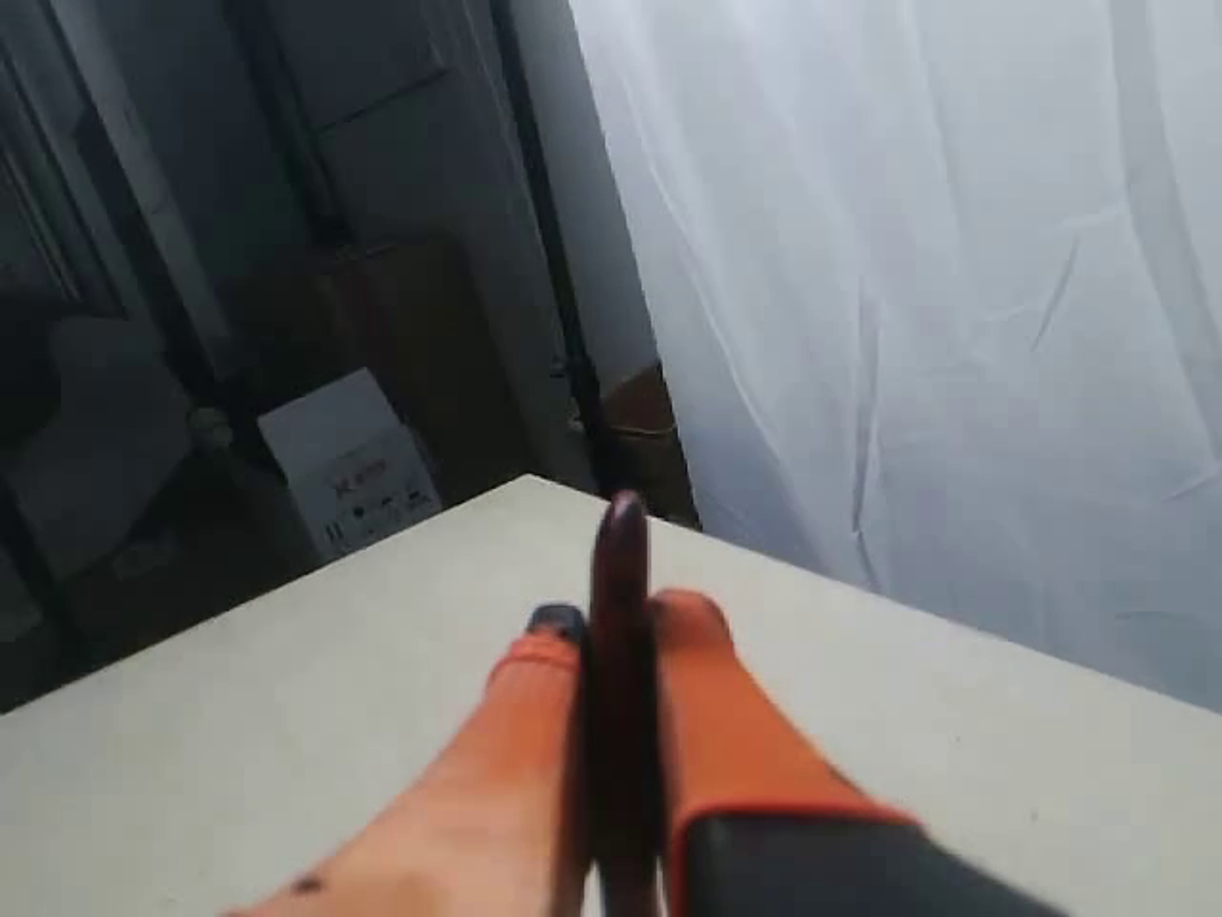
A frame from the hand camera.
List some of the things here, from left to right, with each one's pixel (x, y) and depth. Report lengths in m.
black metal pole: [279, 98], 2.130 m
white cardboard box: [354, 476], 1.492 m
brown cardboard box: [411, 314], 1.671 m
black metal pole: [606, 457], 0.891 m
brown cardboard box: [638, 411], 0.921 m
white curtain: [932, 287], 0.562 m

